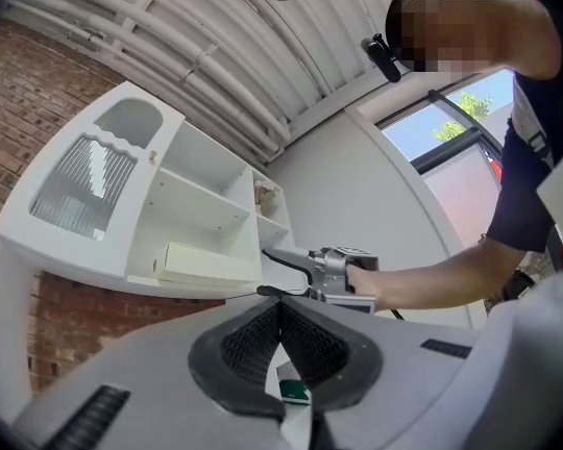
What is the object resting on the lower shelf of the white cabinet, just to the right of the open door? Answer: It is a flat cream box.
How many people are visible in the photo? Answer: One person
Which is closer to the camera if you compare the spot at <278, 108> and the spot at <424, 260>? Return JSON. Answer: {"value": "spot at <424, 260>"}
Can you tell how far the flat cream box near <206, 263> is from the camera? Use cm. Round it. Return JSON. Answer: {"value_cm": 34}
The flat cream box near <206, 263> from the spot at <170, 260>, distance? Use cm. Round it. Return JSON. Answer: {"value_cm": 8}
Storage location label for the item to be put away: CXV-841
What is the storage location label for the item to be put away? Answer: CXV-841
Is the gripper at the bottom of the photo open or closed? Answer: The gripper is closed, with its fingertips together.
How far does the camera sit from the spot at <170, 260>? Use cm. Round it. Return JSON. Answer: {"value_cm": 27}
